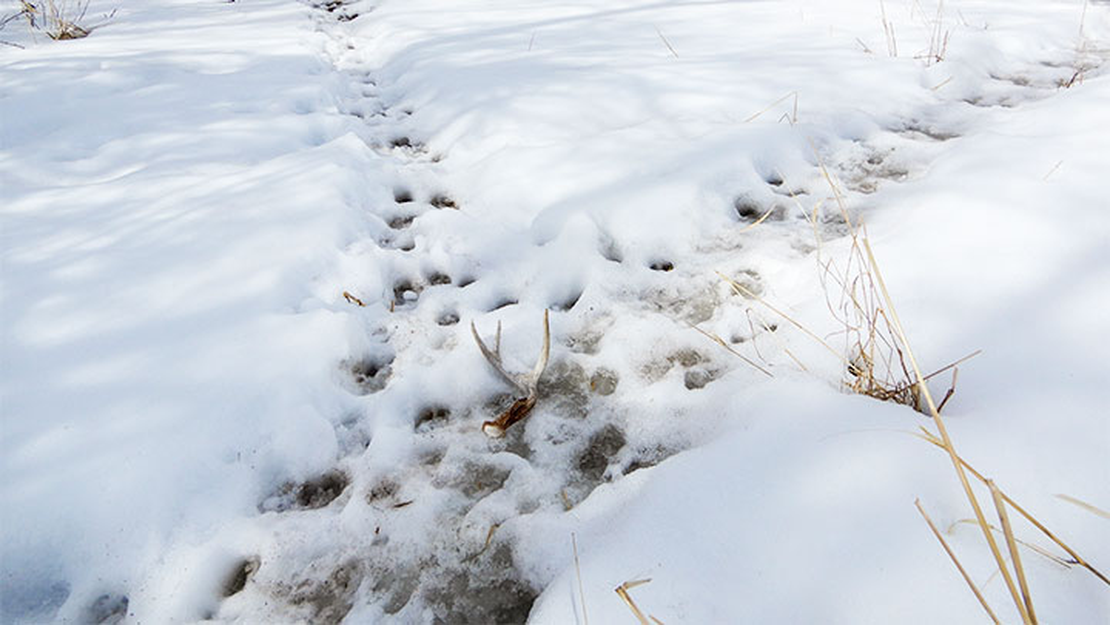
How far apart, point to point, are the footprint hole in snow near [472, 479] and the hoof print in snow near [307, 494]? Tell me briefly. Close to 1.2 feet.
